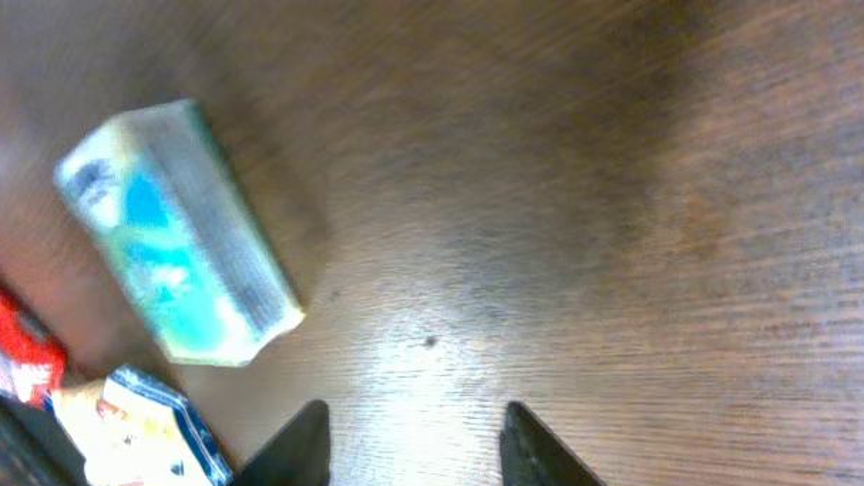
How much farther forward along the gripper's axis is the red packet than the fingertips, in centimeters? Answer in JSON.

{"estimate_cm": 22.6}

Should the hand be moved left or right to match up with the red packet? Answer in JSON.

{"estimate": "left"}

